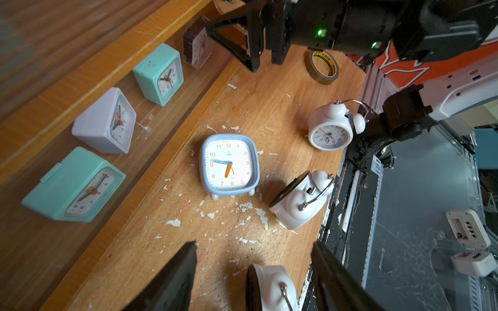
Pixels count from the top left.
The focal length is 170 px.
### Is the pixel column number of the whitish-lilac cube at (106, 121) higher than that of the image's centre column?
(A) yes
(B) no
(B)

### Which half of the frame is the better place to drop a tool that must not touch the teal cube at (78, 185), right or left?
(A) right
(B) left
(A)

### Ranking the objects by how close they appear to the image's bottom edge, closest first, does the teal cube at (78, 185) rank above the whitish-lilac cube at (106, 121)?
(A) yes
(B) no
(A)

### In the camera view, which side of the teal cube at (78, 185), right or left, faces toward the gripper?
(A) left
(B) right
(B)

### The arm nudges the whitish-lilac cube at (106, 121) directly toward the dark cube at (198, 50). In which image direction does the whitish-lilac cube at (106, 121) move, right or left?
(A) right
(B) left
(A)

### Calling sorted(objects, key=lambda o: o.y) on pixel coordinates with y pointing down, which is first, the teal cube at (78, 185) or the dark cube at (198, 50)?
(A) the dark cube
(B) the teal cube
(A)

